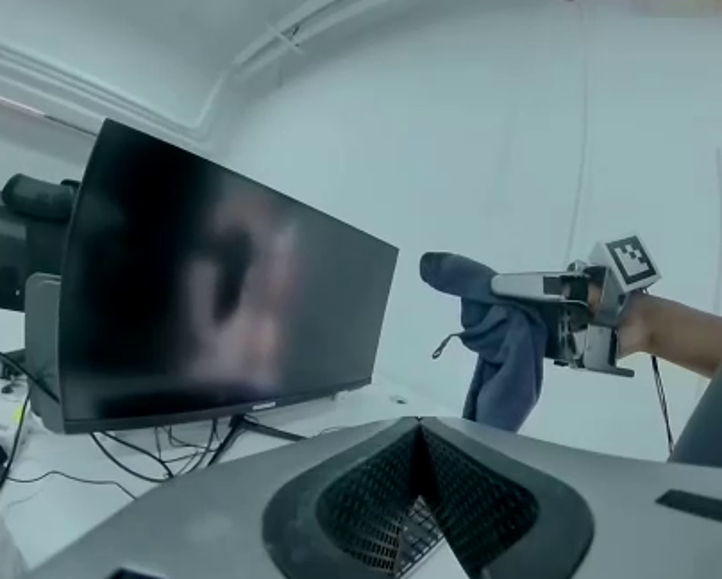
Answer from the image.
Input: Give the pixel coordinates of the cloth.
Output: column 501, row 340
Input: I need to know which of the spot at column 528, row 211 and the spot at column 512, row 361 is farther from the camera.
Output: the spot at column 528, row 211
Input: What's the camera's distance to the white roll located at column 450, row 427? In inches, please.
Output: I can't see the white roll here.
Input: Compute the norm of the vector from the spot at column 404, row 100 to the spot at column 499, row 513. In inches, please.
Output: 65 inches
